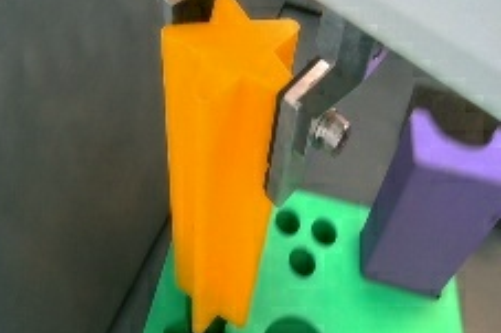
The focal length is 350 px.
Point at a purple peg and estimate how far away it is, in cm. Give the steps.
Location: (440, 195)
Edges: (405, 287), (463, 144)
Apparent size = sqrt((463 - 405)^2 + (287 - 144)^2) = 154 px
Actual size ≈ 9.8 cm
Distance = focal length * actual size / apparent size = 350 * 9.8 / 154 = 22.3 cm
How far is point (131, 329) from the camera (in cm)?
31.2
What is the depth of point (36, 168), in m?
0.275
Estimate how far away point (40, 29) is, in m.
0.291
